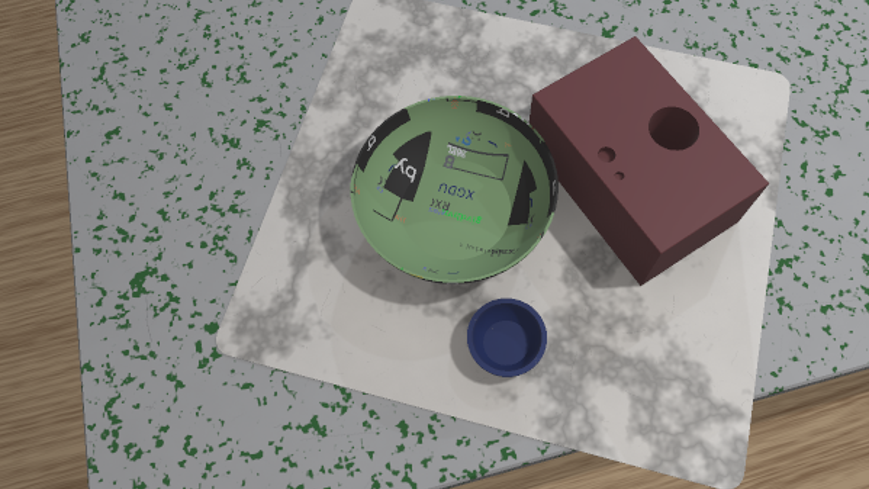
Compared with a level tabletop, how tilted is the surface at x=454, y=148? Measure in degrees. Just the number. 41
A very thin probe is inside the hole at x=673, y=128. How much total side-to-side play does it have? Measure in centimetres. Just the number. 3.7
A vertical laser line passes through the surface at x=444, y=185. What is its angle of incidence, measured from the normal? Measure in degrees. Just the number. 0
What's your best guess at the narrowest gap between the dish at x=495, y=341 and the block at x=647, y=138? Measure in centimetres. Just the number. 8.2
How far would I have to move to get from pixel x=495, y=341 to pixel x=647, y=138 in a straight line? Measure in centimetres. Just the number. 18.5
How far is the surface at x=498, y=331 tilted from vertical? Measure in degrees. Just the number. 88
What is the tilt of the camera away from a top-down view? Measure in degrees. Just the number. 22
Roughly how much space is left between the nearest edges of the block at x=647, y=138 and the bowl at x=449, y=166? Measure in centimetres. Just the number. 0.7
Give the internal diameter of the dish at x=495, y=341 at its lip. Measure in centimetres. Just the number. 5.0
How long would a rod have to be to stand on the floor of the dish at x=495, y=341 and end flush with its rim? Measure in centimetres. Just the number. 1.8
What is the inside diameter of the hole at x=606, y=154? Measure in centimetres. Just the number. 1.3
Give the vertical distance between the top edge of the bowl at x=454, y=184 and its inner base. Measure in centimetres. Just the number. 4.4
